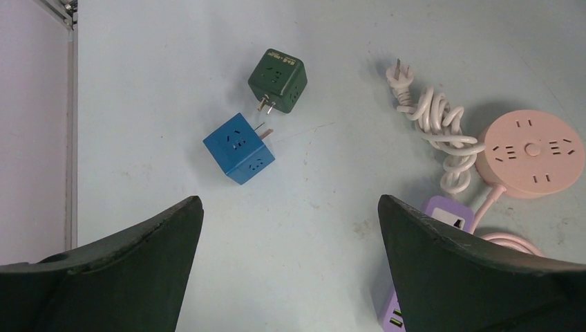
When the spot at (92, 39) and the blue cube at (238, 149) are compared by camera distance, the farther is the spot at (92, 39).
The green cube at (278, 79) sits 15 inches from the camera.
The spot at (188, 254) sits 5 inches from the camera.
From the spot at (262, 178) to the spot at (92, 39) it is 16 inches.
Of the two, the spot at (262, 178) and the spot at (112, 128), the farther is the spot at (112, 128).
In the real scene, the green cube at (278, 79) and the blue cube at (238, 149) are separated by 4 inches, point to point.
